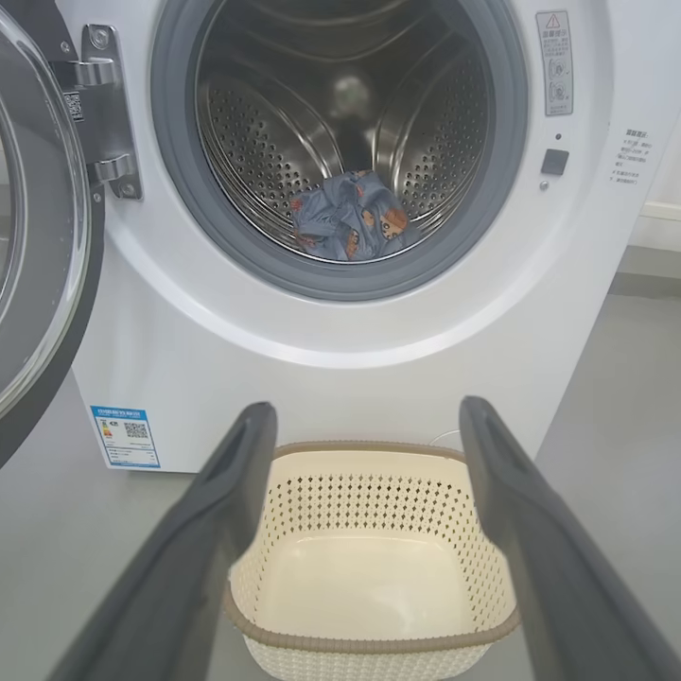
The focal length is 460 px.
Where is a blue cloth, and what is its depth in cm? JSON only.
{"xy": [349, 216], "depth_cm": 58.3}
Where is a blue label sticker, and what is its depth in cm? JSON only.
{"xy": [122, 424], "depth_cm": 55.3}
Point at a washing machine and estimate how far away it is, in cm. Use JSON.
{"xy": [51, 157], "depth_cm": 26.1}
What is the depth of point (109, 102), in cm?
35.3
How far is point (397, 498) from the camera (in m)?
0.57
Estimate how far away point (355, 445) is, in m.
0.53
